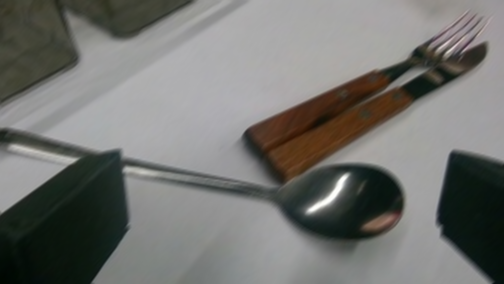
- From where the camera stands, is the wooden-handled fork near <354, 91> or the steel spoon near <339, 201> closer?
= steel spoon
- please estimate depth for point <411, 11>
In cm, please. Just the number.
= 27.0
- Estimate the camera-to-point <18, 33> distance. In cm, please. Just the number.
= 15.5
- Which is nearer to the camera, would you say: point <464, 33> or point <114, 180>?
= point <114, 180>
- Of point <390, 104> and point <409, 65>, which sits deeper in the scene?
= point <409, 65>
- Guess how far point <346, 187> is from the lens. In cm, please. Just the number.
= 13.4
